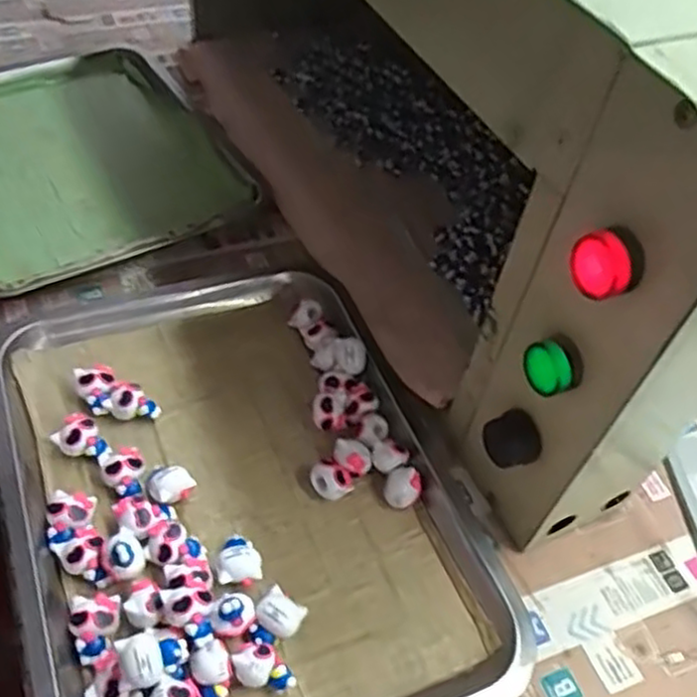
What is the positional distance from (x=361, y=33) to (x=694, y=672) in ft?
2.003

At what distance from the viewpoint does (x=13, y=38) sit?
2.665ft

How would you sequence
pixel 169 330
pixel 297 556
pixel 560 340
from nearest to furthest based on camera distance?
1. pixel 560 340
2. pixel 297 556
3. pixel 169 330

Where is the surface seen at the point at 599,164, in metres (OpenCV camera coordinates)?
(0.104, -0.075, 0.307)

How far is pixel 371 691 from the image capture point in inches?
14.62

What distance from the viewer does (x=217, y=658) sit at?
0.354m

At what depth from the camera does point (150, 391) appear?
1.594 feet

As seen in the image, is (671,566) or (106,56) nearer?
(671,566)

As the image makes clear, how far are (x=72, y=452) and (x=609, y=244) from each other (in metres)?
0.326

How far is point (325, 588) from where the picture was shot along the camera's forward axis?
409 millimetres

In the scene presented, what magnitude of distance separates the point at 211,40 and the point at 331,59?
0.158 meters

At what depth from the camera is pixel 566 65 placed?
0.311m

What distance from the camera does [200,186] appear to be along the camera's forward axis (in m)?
0.649

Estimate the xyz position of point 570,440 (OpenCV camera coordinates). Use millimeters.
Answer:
(115, 48, 371)

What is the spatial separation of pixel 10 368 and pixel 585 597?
15.70 inches

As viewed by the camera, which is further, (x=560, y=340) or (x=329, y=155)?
(x=329, y=155)

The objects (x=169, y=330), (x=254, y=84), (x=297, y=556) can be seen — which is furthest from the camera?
(x=254, y=84)

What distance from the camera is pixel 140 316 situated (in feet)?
1.702

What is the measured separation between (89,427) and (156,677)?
0.168 m

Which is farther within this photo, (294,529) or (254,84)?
(254,84)

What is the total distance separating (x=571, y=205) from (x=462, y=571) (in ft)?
0.733

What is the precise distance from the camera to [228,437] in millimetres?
474

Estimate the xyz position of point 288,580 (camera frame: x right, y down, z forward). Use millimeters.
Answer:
(-35, 137, 408)
